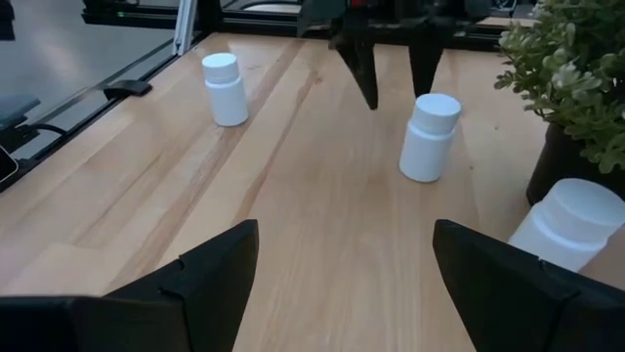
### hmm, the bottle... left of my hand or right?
right

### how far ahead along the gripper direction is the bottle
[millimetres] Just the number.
157

